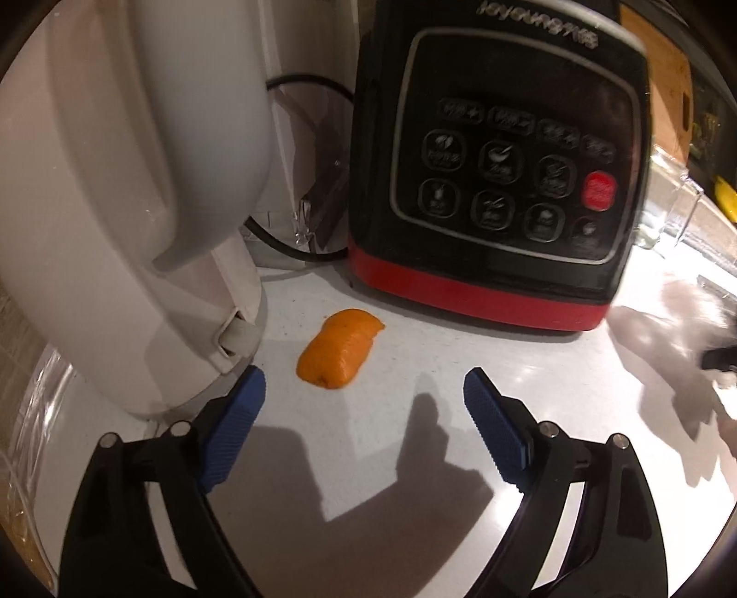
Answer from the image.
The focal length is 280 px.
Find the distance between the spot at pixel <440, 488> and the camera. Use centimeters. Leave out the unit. 10.5
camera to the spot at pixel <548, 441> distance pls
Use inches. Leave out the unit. 2.5
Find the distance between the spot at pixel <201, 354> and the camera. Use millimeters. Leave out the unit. 114
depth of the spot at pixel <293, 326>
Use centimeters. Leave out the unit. 16.9
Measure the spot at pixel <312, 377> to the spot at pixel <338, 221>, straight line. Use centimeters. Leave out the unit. 14.0
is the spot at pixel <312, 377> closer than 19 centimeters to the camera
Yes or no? yes
